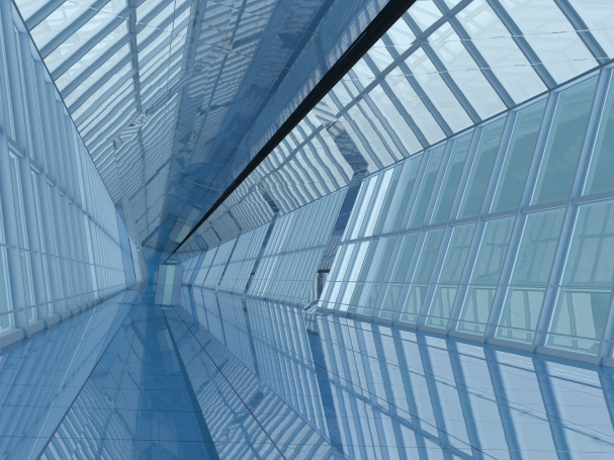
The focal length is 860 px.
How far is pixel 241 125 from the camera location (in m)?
17.5

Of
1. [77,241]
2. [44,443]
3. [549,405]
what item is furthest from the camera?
[77,241]

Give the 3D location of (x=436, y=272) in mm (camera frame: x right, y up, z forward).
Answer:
(2819, -862, 19450)

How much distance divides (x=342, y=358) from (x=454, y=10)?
3963 millimetres

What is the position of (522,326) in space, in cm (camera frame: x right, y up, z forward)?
(796, -338, 3337)

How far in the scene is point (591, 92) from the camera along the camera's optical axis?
3915 centimetres

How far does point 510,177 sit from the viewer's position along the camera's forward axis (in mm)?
36178

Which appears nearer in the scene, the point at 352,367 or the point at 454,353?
the point at 352,367

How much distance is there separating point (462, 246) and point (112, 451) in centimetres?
3178

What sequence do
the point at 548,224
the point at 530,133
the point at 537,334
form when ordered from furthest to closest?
1. the point at 530,133
2. the point at 548,224
3. the point at 537,334

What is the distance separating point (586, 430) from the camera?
18.2 ft

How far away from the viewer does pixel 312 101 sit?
48.0ft

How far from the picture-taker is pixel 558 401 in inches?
275

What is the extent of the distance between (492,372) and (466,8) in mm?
3745

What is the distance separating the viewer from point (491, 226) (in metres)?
34.8

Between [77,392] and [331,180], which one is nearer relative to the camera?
[77,392]

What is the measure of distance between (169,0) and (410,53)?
126 inches

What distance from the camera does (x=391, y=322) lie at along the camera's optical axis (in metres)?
21.2

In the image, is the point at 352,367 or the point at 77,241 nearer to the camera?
the point at 352,367

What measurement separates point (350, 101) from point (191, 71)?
2678 millimetres

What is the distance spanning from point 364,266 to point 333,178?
1400cm

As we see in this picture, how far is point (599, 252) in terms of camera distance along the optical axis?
3568 centimetres

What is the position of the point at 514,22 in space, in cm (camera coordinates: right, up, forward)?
(250, 243, 1001)
